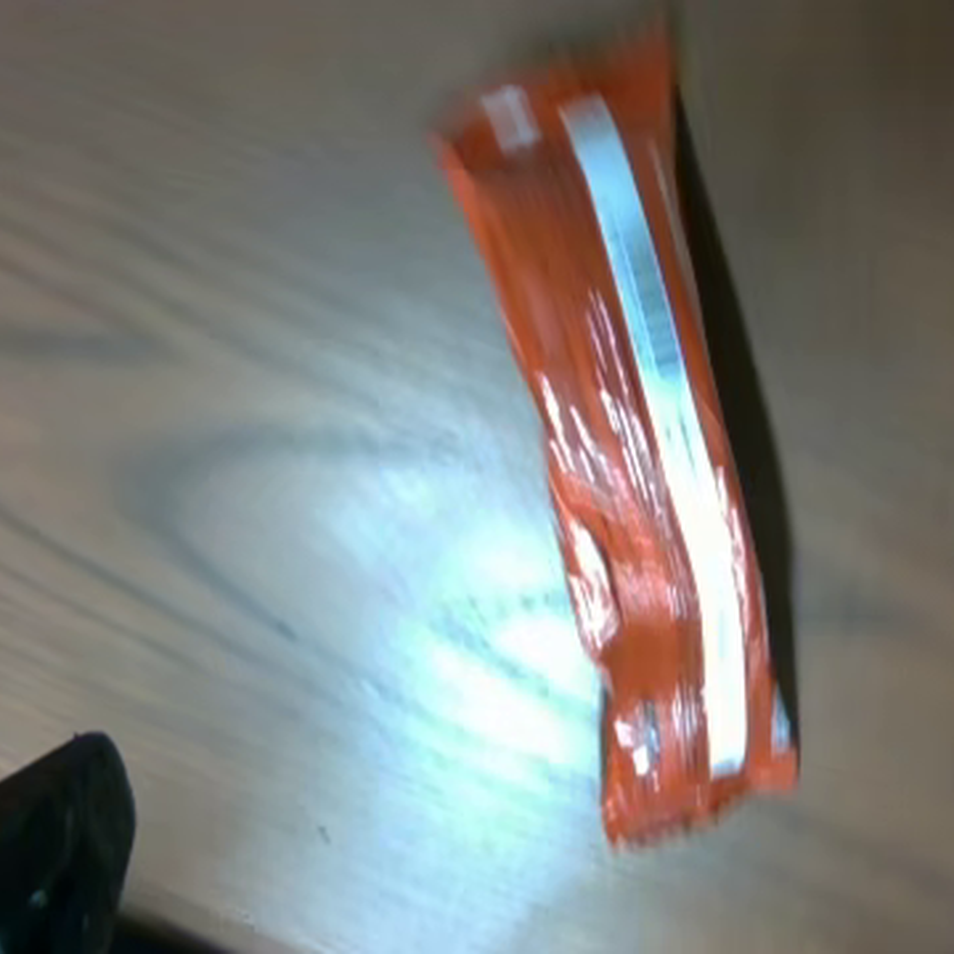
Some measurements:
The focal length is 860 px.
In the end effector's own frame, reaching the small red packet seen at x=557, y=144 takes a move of 0 in right, 2 in up and 4 in forward.
